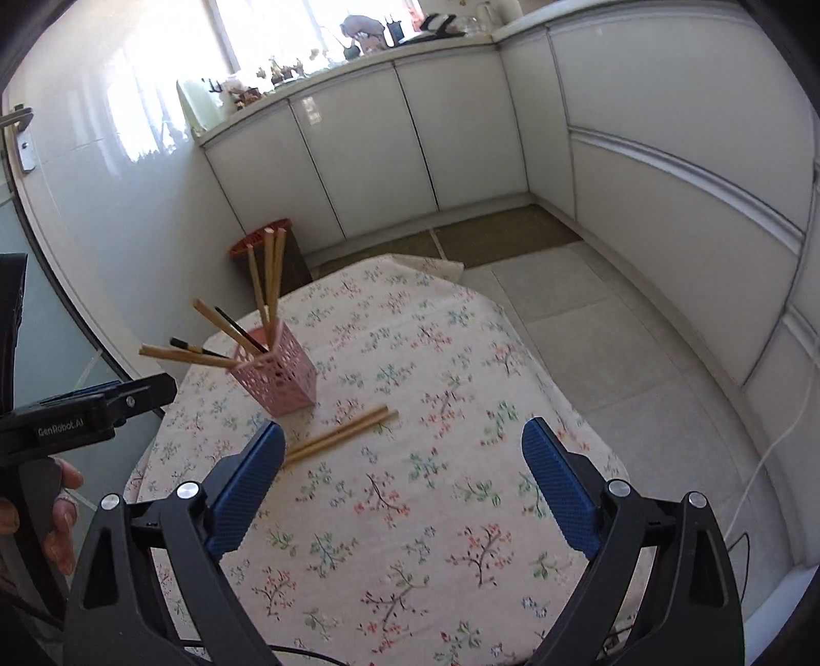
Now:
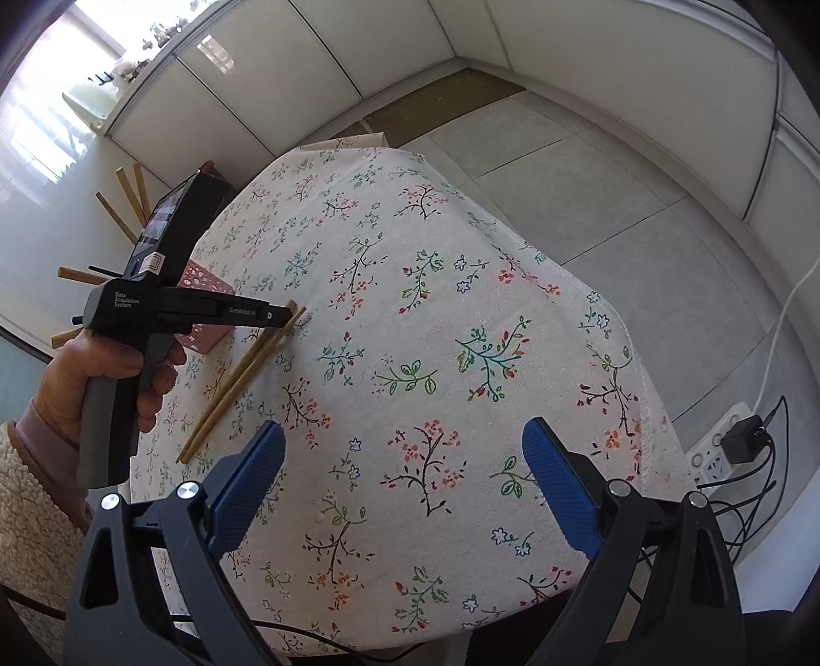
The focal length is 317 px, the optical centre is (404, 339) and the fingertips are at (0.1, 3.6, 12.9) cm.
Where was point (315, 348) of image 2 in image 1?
[402, 451]
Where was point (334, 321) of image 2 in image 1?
[423, 436]
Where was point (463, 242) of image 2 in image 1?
[534, 402]
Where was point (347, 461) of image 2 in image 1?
[420, 542]
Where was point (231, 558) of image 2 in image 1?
[268, 598]
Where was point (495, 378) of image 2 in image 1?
[542, 503]
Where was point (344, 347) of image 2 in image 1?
[431, 458]
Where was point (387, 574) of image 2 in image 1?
[435, 625]
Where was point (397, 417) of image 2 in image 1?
[468, 517]
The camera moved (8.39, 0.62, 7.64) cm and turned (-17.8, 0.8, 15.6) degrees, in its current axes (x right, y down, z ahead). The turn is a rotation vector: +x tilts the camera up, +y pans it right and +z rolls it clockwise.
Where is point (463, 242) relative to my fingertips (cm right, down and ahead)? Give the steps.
Match in image 1: (534, 402)
Lens distortion: too large to triangulate
Depth: about 22.3 cm
Right of the camera: about 4.3 cm
Down from the camera: about -7.1 cm
Offset = (right, down, depth) - fingertips = (4.3, -7.1, 22.3) - (0.1, 3.6, 12.9) = (4.2, -10.7, 9.4) cm
Between the fingers? no
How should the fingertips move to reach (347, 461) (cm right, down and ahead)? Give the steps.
Match in image 1: (420, 542)
Lens distortion: too large to triangulate
Depth: about 19.6 cm
Right of the camera: about -3.8 cm
Down from the camera: about 8.1 cm
Offset = (right, down, depth) - fingertips = (-3.8, 8.1, 19.6) - (0.1, 3.6, 12.9) = (-3.9, 4.5, 6.7) cm
Between the fingers? no
